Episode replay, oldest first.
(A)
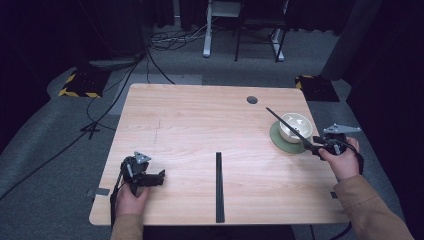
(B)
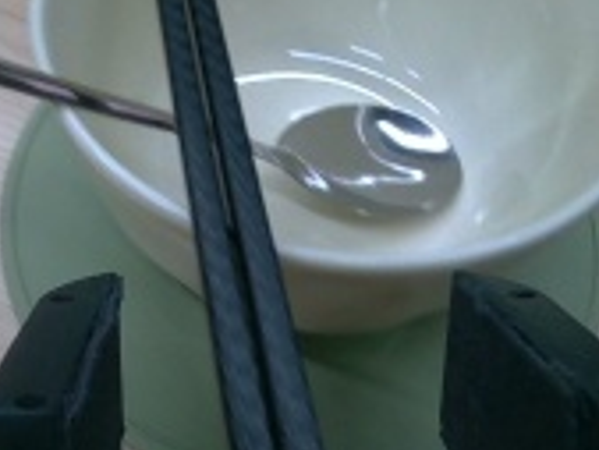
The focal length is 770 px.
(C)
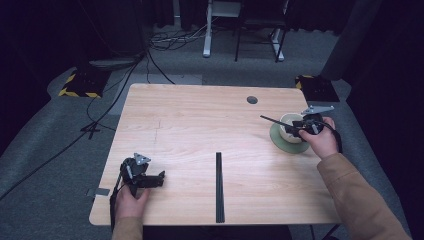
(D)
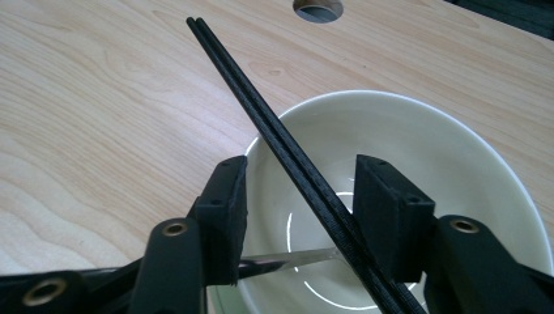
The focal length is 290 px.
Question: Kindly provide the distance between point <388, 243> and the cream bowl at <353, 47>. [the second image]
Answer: 5.7 centimeters

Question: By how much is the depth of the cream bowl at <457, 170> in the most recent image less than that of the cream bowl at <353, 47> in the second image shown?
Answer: 7.9 centimeters

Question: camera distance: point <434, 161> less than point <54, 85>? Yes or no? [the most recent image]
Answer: yes

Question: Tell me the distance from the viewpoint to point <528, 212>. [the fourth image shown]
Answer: 11.0 centimeters

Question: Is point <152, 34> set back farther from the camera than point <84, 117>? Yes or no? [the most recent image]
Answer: yes

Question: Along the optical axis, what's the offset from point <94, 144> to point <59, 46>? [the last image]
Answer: 4.3 centimeters

